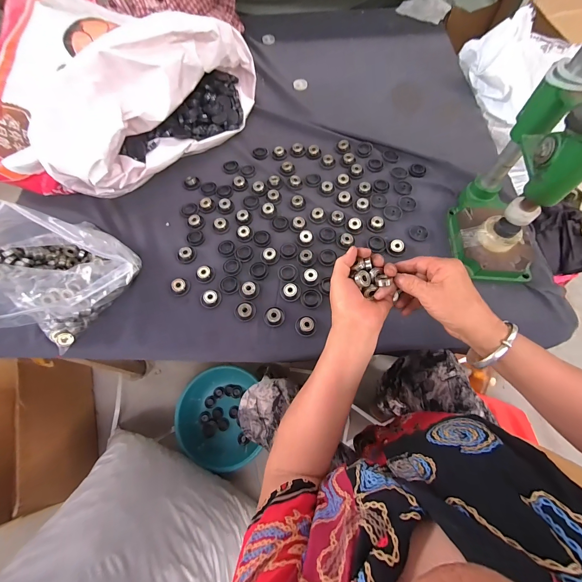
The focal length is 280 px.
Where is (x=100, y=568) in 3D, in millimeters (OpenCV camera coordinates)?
(-293, 426, 431)

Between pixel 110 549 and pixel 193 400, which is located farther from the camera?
pixel 193 400

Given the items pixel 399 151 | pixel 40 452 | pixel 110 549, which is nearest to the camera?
pixel 110 549

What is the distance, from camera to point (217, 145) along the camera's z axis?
1.988 ft

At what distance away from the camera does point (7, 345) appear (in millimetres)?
457

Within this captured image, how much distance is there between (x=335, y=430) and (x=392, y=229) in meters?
0.356

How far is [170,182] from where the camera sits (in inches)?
22.71

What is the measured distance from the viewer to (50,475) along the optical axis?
0.672 meters

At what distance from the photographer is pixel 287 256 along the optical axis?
49.7 cm

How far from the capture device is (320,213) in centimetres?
52.1

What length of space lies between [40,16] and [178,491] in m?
0.915

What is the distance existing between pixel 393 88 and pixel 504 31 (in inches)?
9.36

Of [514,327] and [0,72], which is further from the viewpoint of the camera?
[0,72]

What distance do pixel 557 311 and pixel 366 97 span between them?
601 mm

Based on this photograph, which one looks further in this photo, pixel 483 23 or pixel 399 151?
pixel 483 23

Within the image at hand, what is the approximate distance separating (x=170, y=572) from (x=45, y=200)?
712 mm

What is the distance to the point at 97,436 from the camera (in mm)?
831

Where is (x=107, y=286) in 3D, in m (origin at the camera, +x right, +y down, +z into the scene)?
(-0.267, -0.006, 0.410)

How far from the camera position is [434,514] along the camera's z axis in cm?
20.5

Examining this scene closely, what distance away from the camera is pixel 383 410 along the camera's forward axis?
776 millimetres

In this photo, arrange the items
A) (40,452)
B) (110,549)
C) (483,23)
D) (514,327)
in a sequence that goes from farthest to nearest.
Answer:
(483,23), (40,452), (110,549), (514,327)

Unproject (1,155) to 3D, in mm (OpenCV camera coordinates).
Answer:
(-533, -250, 517)

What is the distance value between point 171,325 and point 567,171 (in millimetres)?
572
